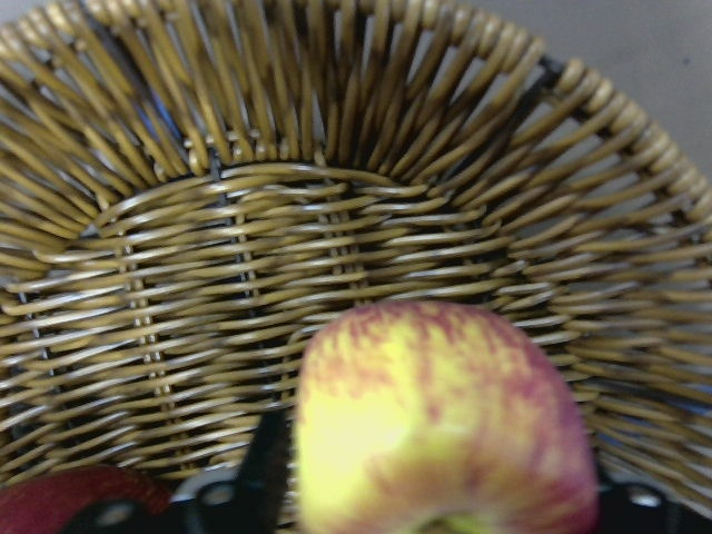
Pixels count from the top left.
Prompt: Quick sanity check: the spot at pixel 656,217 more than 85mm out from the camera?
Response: Yes.

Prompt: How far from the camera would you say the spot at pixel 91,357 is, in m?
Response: 0.16m, roughly.

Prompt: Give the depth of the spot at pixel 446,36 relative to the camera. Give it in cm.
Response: Close to 11cm.

